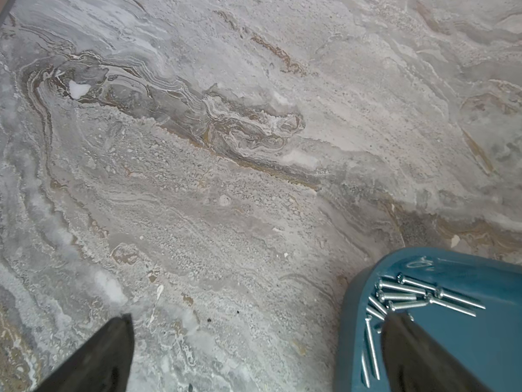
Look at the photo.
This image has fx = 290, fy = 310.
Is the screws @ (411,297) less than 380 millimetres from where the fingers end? Yes.
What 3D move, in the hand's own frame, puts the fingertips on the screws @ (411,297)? Right by 129 millimetres, then down by 120 millimetres, then forward by 107 millimetres.
